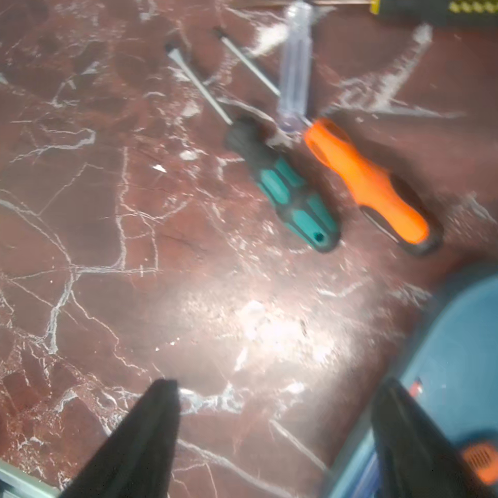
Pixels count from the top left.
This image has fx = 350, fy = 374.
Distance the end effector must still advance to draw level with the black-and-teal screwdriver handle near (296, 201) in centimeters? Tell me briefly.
Roughly 12.7 cm.
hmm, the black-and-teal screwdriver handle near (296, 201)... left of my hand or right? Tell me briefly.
Right for the black-and-teal screwdriver handle near (296, 201).
